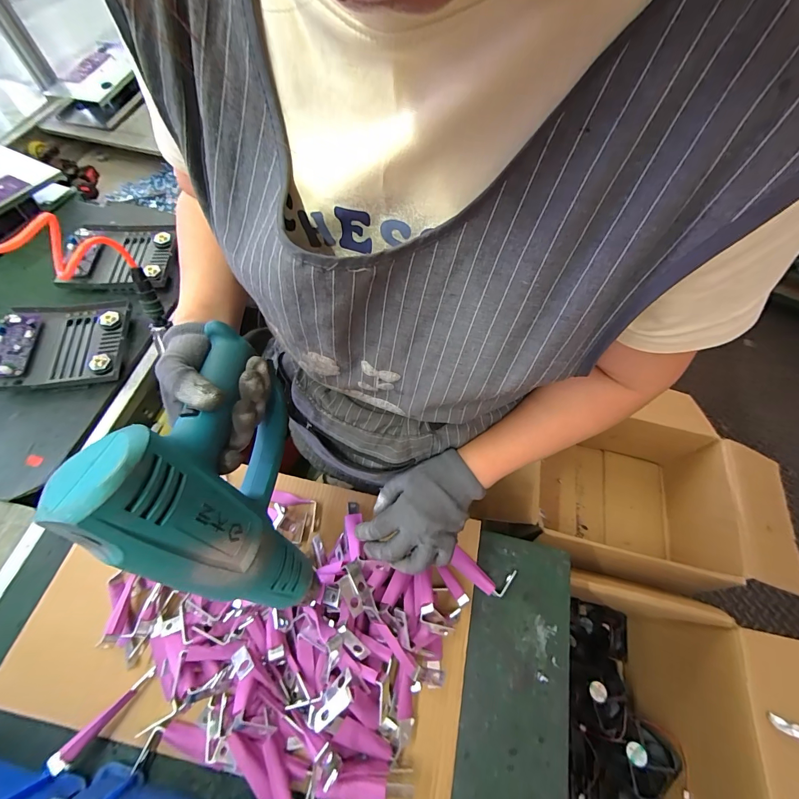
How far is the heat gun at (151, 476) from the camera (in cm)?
31.6
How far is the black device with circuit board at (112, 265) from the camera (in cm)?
66.2
